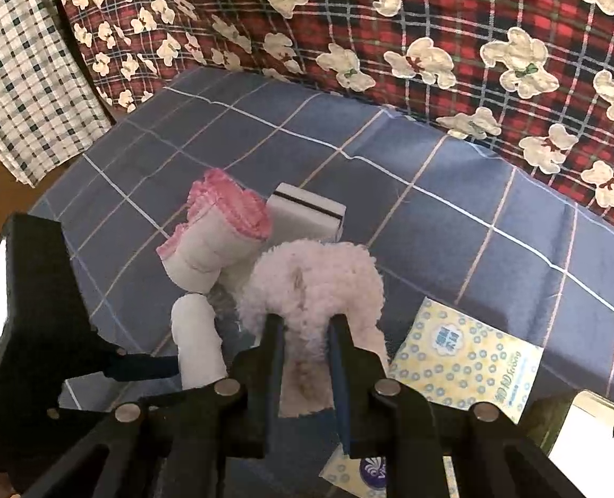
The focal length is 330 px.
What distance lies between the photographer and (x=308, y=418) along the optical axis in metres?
0.215

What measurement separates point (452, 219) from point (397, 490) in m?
0.276

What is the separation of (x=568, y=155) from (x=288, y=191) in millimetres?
295

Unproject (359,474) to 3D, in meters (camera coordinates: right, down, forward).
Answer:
(0.029, 0.125, 0.148)

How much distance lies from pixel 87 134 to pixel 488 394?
1.126m

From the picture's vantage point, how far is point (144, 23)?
50.0 cm

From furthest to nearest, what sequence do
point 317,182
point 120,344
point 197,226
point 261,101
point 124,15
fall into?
point 124,15 → point 261,101 → point 317,182 → point 120,344 → point 197,226

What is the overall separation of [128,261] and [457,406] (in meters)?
0.320

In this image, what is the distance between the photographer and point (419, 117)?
34.9cm

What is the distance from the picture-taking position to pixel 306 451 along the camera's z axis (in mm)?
202

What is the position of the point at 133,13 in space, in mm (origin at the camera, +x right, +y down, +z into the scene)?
(-368, -497, 483)

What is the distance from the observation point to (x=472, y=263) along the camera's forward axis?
0.261 metres

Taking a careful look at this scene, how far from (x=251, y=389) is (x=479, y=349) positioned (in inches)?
6.00

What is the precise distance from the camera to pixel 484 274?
0.254m

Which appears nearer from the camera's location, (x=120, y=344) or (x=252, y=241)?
(x=252, y=241)

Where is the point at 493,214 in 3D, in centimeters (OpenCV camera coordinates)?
(18.4, -3.3, 28.3)

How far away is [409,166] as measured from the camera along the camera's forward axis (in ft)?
1.061

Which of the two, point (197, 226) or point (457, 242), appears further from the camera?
point (457, 242)

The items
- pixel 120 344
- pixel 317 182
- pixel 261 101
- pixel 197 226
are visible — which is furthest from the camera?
pixel 261 101

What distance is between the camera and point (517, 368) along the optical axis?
160 millimetres

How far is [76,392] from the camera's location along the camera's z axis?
232mm

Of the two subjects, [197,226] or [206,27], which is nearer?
[197,226]

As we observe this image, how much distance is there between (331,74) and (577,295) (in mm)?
375
